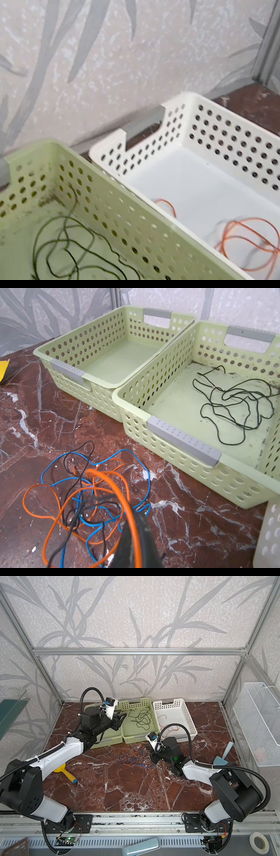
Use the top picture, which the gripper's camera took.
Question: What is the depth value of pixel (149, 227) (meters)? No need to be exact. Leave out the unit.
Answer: 0.35

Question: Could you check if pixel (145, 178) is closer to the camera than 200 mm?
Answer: No.

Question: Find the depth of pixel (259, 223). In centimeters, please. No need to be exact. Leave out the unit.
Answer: 46

